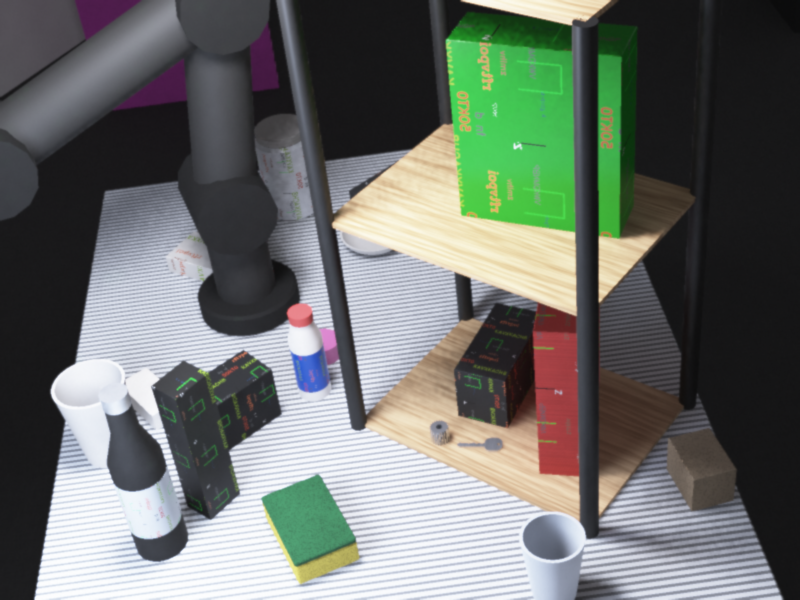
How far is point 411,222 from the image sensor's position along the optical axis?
1319mm

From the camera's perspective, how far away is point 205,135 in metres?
1.528

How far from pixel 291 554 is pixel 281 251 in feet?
1.999

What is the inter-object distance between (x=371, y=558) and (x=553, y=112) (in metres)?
0.525

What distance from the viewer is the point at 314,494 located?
1.397m

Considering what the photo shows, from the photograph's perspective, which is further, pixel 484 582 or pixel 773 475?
pixel 773 475

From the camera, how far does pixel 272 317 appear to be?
5.496ft

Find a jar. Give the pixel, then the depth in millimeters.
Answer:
[283, 166], 1823 millimeters

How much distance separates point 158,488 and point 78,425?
0.605 feet

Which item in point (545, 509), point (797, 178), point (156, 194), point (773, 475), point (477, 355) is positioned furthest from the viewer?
point (797, 178)

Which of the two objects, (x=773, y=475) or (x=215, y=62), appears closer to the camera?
(x=215, y=62)

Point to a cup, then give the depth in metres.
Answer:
[553,545], 1.297 metres

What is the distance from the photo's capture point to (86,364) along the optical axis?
1501 mm

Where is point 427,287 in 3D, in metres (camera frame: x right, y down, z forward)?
(0.038, -0.017, 1.729)

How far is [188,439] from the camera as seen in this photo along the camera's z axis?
4.426ft

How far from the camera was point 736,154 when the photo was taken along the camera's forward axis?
346.5 cm

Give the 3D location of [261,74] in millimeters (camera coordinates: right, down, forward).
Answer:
(-445, -725, 3994)

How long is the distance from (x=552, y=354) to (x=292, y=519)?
1.119 ft

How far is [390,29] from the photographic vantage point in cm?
428.3
